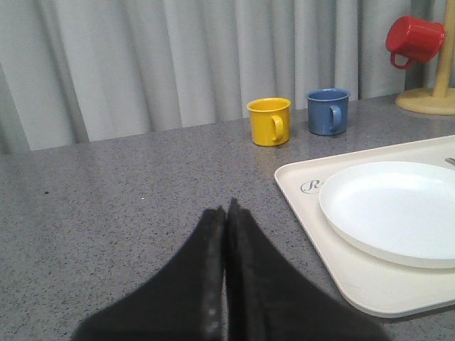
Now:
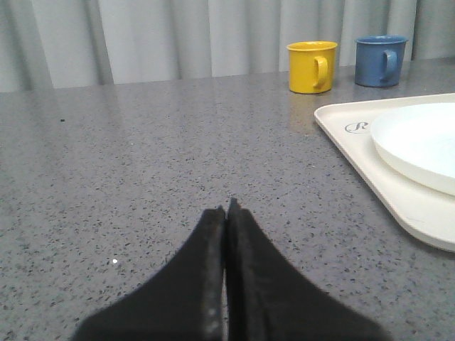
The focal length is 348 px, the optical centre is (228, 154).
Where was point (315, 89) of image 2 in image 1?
[275, 142]
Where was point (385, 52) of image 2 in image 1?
[331, 108]
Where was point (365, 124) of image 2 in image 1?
[317, 182]
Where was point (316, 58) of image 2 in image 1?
[272, 118]
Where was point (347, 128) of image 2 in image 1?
[302, 188]
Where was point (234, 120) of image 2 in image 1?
[205, 182]
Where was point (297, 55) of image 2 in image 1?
[257, 114]
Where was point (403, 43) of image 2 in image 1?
[346, 98]
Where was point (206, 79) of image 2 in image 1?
[176, 130]
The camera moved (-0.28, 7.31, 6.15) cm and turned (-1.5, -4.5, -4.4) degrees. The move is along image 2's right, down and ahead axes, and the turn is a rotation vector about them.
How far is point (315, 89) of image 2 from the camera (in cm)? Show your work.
Match in image 1: (275, 142)
Lens distortion: small
Corrected for the turn = (275, 142) rotated by (1.5, 4.5, 4.4) degrees = (304, 137)
Shift in y = 137 - 89 = 48 px
Pixels from centre = 137 - 154 = -17 px
Depth = (focal length * move down - pixels from centre * move ahead) / shift = (348 * 7.31 - (-17) * 6.15) / 48 = (2543.88 - (-104.55)) / 48 = 2648.43 / 48 = 55.2 cm
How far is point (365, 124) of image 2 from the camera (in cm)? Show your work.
Match in image 1: (317, 182)
Lens distortion: small
Corrected for the turn = (317, 182) rotated by (1.5, 4.5, 4.4) degrees = (344, 181)
Shift in y = 181 - 124 = 57 px
Pixels from centre = 181 - 154 = 27 px
Depth = (focal length * move down - pixels from centre * move ahead) / shift = (348 * 7.31 - 27 * 6.15) / 57 = (2543.88 - 166.05) / 57 = 2377.83 / 57 = 41.7 cm
